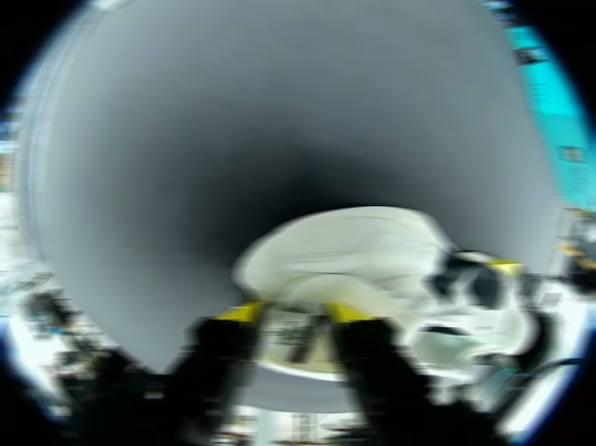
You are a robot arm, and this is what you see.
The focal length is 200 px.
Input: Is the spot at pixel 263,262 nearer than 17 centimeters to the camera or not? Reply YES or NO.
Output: YES
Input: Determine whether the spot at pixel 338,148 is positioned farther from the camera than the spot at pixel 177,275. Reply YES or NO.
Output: NO
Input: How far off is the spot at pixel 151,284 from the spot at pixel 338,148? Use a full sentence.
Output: The spot at pixel 338,148 and the spot at pixel 151,284 are 22 centimeters apart.
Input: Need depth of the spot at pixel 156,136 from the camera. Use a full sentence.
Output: The spot at pixel 156,136 sits 12 centimeters from the camera.
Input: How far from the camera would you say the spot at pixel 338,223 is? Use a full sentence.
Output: The distance between the camera and the spot at pixel 338,223 comes out to 12 centimeters.
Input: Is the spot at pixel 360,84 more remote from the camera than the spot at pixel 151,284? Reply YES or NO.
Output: NO
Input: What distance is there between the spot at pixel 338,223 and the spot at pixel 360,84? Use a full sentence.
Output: Measured point to point, the spot at pixel 338,223 and the spot at pixel 360,84 are 10 centimeters apart.
